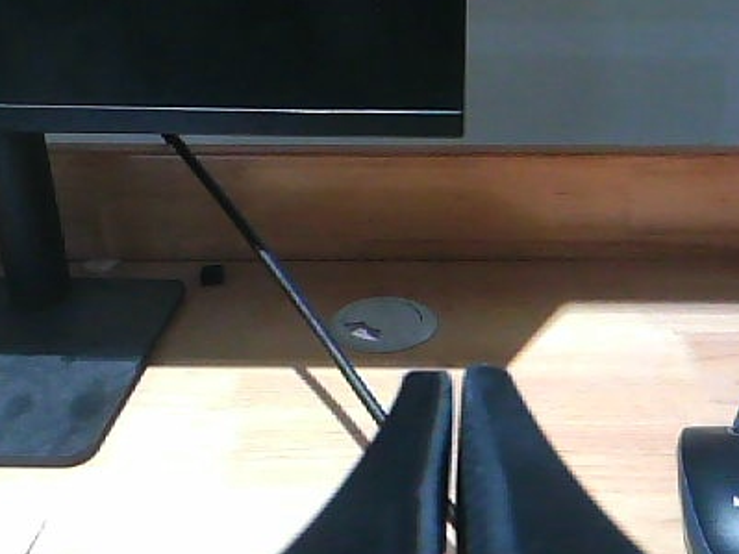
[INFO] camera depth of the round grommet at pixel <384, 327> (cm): 58.5
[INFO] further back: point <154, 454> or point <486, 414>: point <154, 454>
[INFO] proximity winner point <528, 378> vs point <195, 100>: point <195, 100>
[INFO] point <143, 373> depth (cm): 54.7
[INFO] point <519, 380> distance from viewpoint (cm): 52.8
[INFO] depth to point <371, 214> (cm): 65.1
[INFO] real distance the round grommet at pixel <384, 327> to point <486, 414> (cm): 48.3
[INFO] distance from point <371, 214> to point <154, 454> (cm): 24.1
